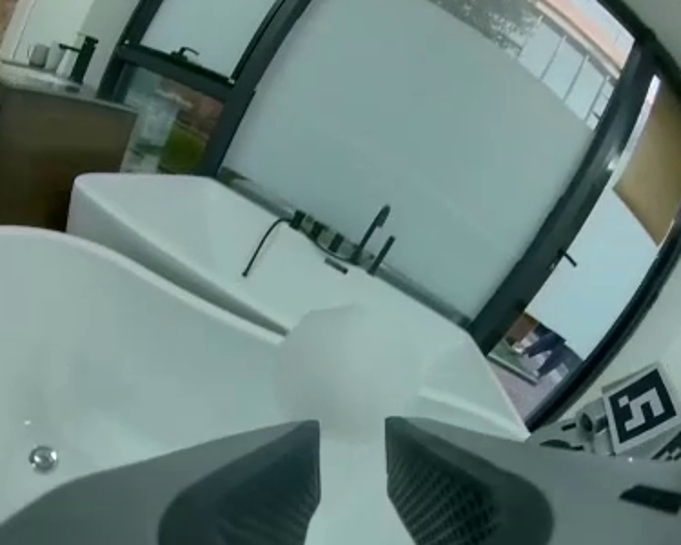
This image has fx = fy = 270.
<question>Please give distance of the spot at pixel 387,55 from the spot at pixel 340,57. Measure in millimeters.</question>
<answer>237</answer>
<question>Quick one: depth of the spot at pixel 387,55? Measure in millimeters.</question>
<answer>1158</answer>
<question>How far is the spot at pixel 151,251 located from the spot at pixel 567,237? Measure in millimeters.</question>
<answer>1809</answer>
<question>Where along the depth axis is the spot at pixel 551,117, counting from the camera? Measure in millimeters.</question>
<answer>1124</answer>
